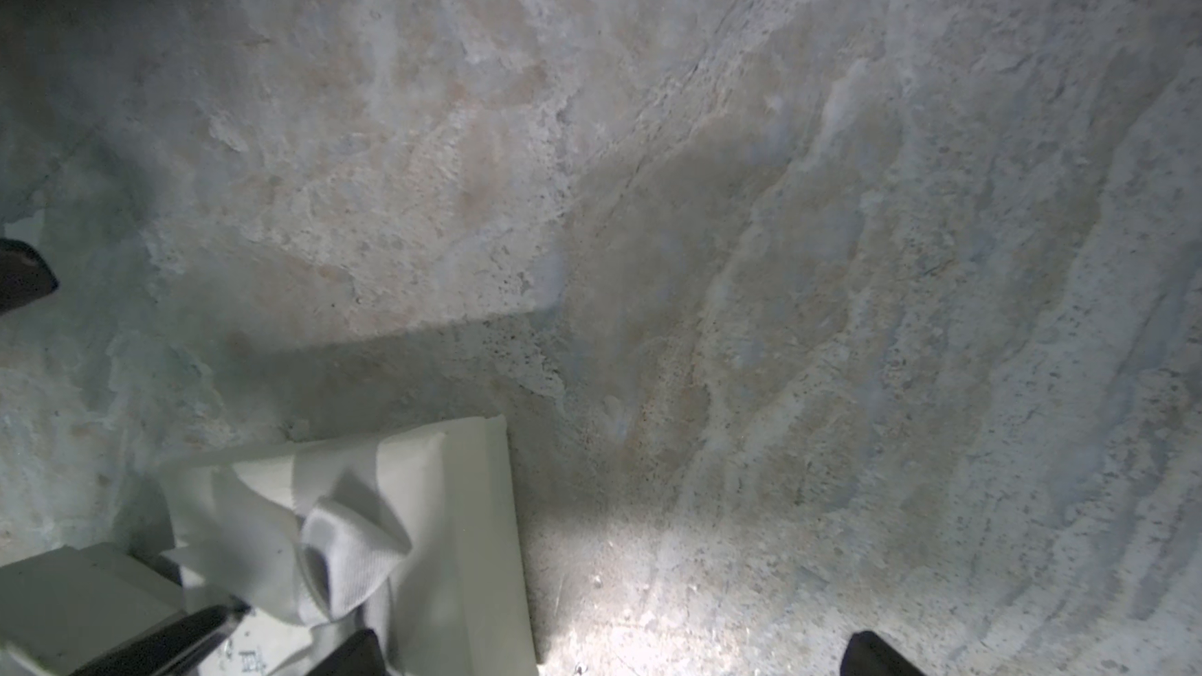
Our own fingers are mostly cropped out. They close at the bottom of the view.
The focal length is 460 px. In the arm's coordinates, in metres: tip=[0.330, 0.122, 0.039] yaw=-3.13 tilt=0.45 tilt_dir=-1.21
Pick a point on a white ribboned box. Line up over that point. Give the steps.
White ribboned box: at (427, 479)
Where the gripper would land: (629, 583)
Offset right in the picture ≈ -0.039 m
Offset up in the picture ≈ 0.033 m
Picture right, in the arm's axes = (cos(yaw), sin(yaw)) = (cos(-3.13), sin(-3.13)) = (-1.000, -0.012)
Picture up, in the arm's axes = (-sin(yaw), cos(yaw)) = (0.012, -1.000)
Move = offset right × picture right + offset up × picture up = -0.039 × (-1.000, -0.012) + 0.033 × (0.012, -1.000) = (0.039, -0.033) m
Target = tip + move = (0.330, 0.122) + (0.039, -0.033) = (0.369, 0.089) m
Length of the move = √(0.039² + (-0.033)²) = 0.051 m
Lined up to begin with (within 0.02 m)? 0.051 ≥ 0.02, so no
